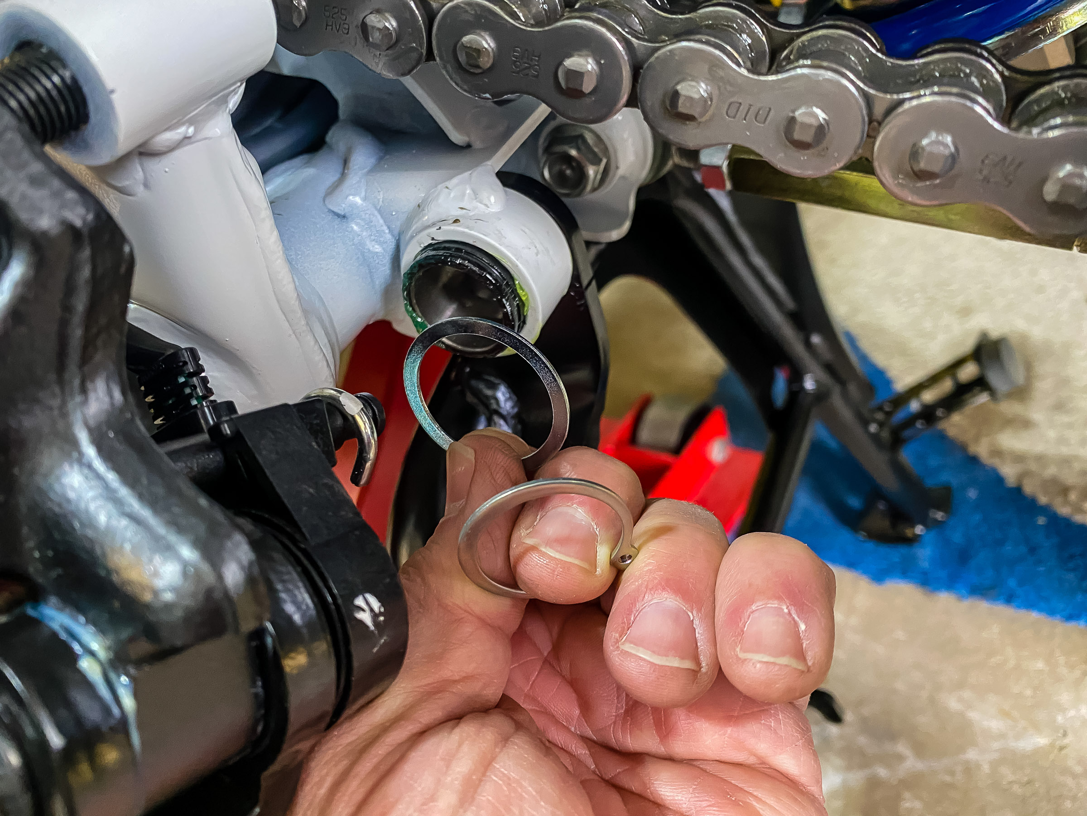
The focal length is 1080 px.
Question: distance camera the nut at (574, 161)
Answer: 17.9 centimeters

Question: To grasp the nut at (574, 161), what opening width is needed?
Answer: 1.2 centimeters

